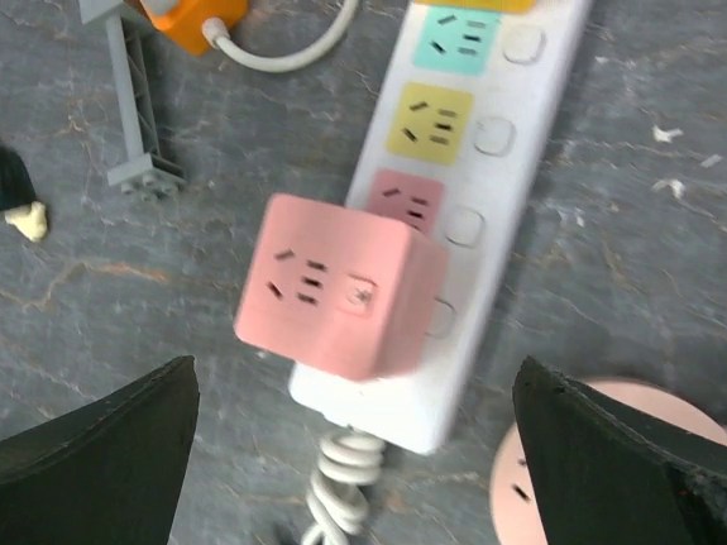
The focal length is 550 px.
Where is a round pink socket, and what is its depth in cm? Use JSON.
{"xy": [515, 512], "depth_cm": 23.1}
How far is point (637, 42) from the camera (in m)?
0.25
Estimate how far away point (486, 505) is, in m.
0.26
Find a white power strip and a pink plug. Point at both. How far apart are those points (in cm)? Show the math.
White power strip: pixel (481, 63), depth ≈ 24.4 cm
Pink plug: pixel (347, 272), depth ≈ 19.6 cm
Gap in the image plane ≈ 11.3 cm
Depth gap = 24.4 - 19.6 = 4.8 cm
Total distance = √(gap in the image plane² + depth gap²) = √(11.3² + 4.8²) = 12.3 cm
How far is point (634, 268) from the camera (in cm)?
24.6
